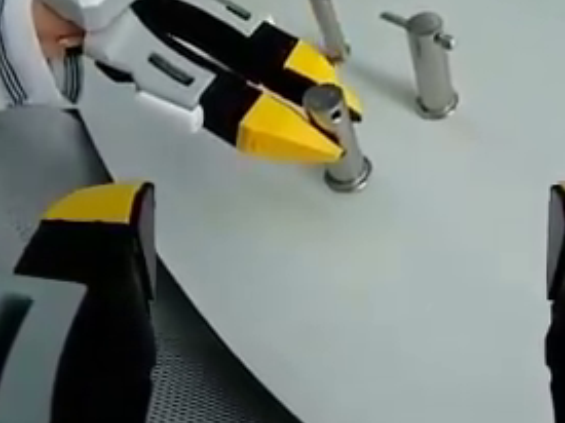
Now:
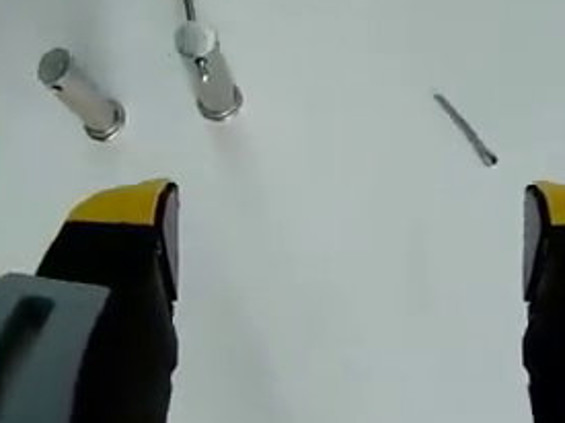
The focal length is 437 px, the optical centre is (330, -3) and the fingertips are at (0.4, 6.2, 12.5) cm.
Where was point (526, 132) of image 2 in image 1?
out of view
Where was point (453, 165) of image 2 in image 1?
out of view
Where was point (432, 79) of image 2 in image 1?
[564, 10]
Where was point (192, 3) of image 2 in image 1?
[347, 65]
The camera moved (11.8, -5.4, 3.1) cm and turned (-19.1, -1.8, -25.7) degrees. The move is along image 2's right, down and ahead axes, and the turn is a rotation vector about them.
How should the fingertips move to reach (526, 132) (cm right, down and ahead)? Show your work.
In image 1: out of view, so can't triangulate
Depth by eye ≈ 22.7 cm
Right of the camera ≈ 11.4 cm
Down from the camera ≈ 7.8 cm
Offset = (right, down, depth) - fingertips = (11.4, 7.8, 22.7) - (0.4, 6.2, 12.5) = (11.0, 1.6, 10.2) cm
Would the fingertips close on that exact spot? no
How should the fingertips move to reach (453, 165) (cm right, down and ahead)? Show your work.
In image 1: out of view, so can't triangulate
Depth by eye ≈ 21.5 cm
Right of the camera ≈ 6.6 cm
Down from the camera ≈ 9.0 cm
Offset = (right, down, depth) - fingertips = (6.6, 9.0, 21.5) - (0.4, 6.2, 12.5) = (6.2, 2.8, 9.0) cm
Would the fingertips close on that exact spot? no
